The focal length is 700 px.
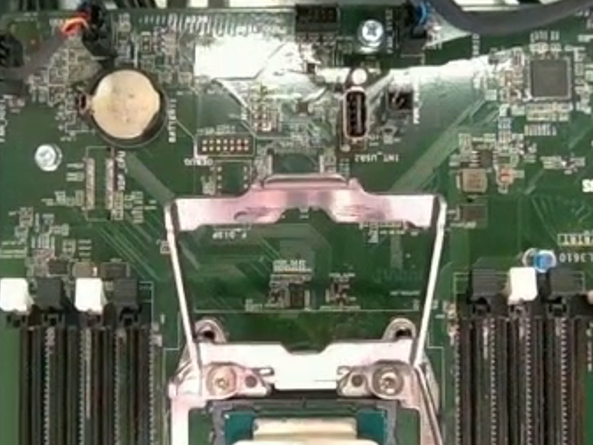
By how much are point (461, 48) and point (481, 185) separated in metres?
0.041

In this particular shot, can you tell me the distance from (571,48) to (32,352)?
7.04 inches

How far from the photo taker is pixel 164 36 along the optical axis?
20.7 centimetres

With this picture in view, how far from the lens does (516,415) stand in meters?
0.194

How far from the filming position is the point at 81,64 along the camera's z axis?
206 millimetres

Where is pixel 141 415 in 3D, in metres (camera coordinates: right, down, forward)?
(-0.044, 0.055, 0.194)

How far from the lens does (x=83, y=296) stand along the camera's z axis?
18.1 cm

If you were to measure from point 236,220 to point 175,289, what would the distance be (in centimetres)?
2.7

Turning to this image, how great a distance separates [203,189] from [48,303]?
54mm

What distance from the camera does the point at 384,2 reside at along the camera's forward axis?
22.3 cm

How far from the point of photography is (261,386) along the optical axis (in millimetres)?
192

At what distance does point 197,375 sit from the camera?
19.3 cm

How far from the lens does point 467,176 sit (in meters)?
0.202

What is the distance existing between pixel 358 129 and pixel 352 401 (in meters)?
0.075

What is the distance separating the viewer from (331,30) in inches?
8.19

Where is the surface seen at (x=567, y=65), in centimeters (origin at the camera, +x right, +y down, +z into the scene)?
(7.9, -4.5, 20.7)

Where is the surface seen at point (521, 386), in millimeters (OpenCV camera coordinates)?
(63, 46, 194)

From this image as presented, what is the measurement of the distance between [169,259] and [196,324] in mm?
20
